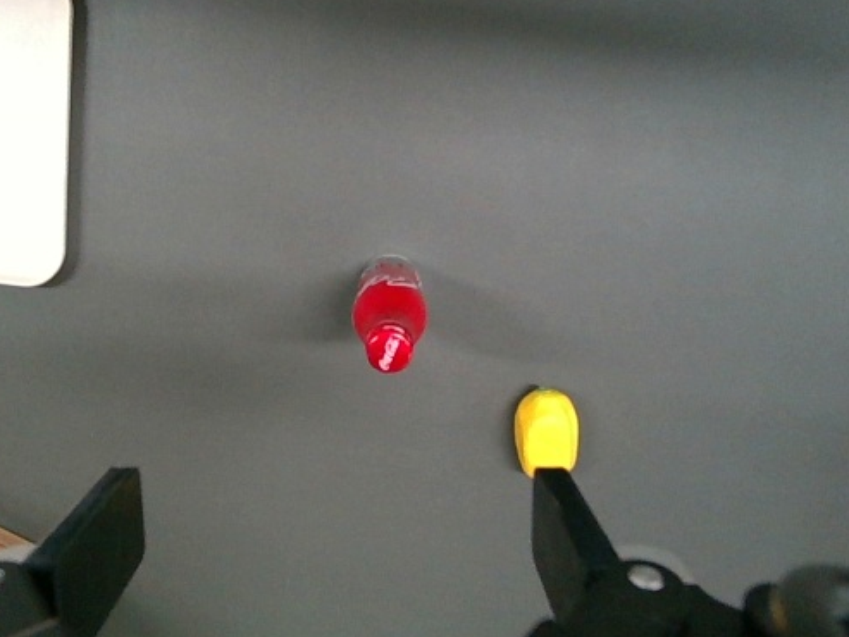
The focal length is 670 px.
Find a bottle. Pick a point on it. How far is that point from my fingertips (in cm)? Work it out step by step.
Where the fingertips would meet: pixel (329, 480), depth ≈ 15.5 cm
Bottle: pixel (388, 312), depth ≈ 41.6 cm
Ahead = object depth - fingertip depth = 41.6 - 15.5 = 26.1 cm
Right of the fingertips ≈ 2.0 cm
Down from the fingertips ≈ -1.6 cm
Total distance = √(ahead² + right² + down²) = √(26.1² + 2.0² + (-1.6)²) = 26.2 cm
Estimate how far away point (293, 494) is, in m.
0.600
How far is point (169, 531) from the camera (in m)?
0.609
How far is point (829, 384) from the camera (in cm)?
57.2
